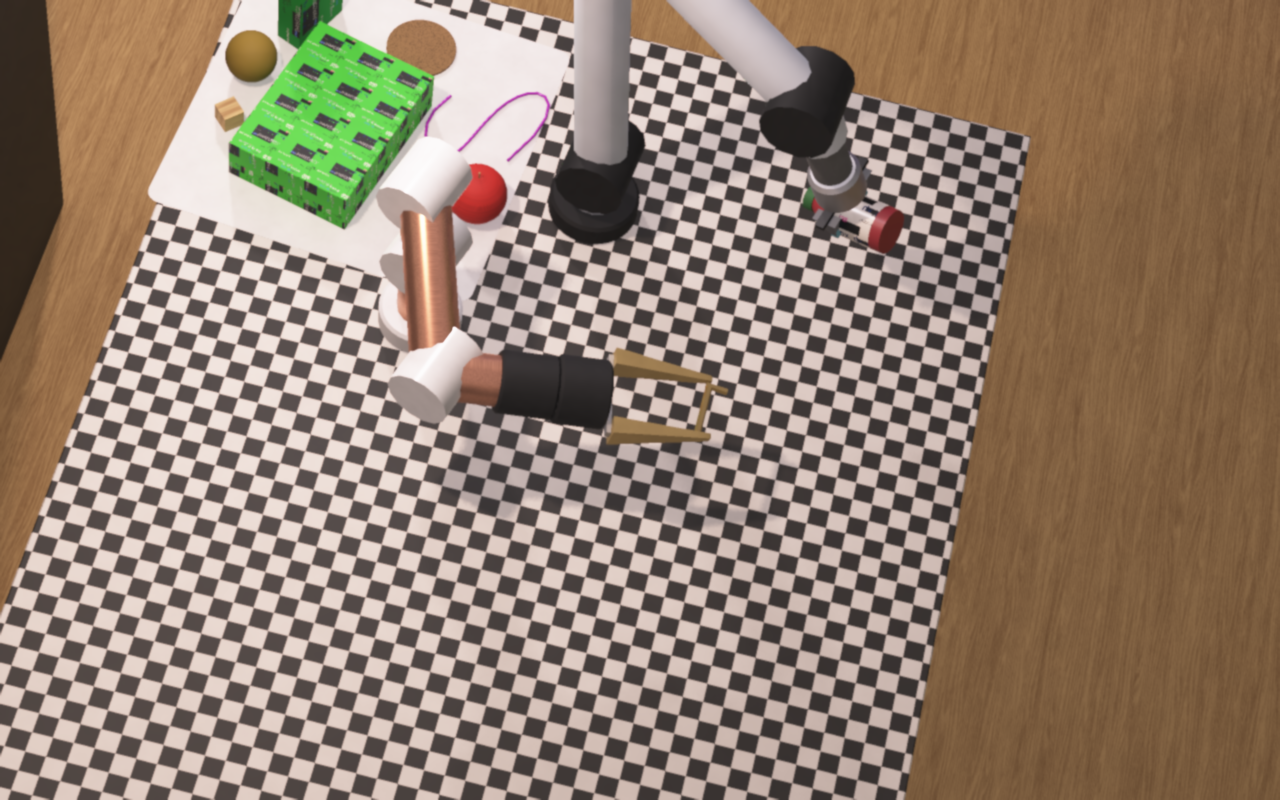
(1) depth check: pixel column 191, row 67 vs the bottle at column 866, row 222, which is farther
Solution: Pixel column 191, row 67 lies farther out.
(2) Looking at this photo, what's the depth of the box at column 331, row 125 (metres)?
Solution: It's 3.75 meters away.
(3) Checking: how far is the coaster at column 422, row 45 from my camera right now (metres)?
Solution: Depth: 3.91 meters.
